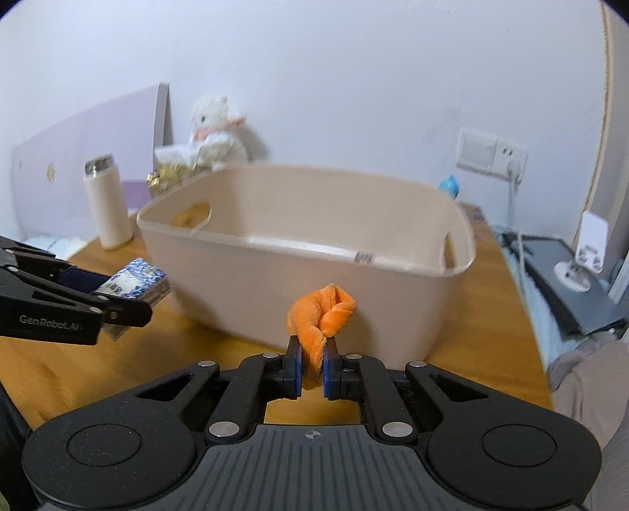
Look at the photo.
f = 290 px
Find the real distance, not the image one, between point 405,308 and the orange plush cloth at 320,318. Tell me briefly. Close to 74mm.
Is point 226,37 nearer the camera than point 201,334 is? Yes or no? No.
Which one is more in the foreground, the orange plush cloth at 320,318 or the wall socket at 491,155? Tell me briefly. The orange plush cloth, by the look of it.
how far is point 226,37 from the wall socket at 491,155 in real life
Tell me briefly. Estimated: 706mm.
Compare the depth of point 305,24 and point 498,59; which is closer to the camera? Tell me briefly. Going with point 498,59.
